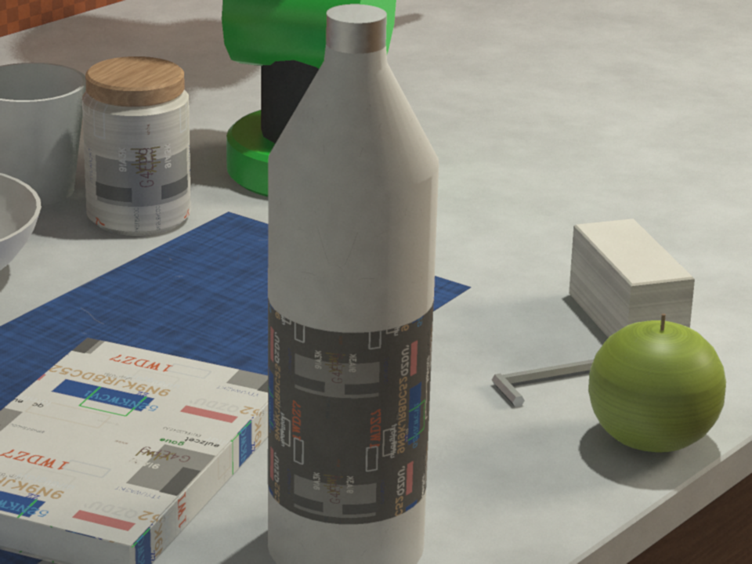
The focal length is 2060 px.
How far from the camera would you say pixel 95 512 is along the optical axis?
1.137 m

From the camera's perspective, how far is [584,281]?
4.683 feet

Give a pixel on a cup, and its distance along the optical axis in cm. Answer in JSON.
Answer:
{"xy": [41, 126], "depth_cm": 154.4}

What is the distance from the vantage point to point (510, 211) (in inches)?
62.73

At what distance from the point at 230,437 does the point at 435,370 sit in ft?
0.616

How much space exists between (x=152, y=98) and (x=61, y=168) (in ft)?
0.411

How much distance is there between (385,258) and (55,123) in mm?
576

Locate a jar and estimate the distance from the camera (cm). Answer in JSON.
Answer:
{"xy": [136, 146], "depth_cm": 149.8}

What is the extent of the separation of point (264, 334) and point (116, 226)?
0.196 meters

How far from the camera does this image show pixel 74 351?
4.300 ft

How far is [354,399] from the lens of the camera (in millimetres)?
1069

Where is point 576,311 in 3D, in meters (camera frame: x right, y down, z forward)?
(0.140, 0.021, 1.436)

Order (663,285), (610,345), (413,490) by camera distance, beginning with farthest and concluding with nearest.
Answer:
(663,285)
(610,345)
(413,490)

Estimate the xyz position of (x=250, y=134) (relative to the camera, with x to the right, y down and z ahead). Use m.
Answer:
(-0.100, -0.117, 1.632)

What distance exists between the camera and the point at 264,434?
1.259 m

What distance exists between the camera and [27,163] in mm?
1559

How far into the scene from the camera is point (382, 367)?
1.066 m

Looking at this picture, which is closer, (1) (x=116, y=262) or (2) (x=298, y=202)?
(2) (x=298, y=202)

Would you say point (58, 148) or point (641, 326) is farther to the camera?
point (58, 148)
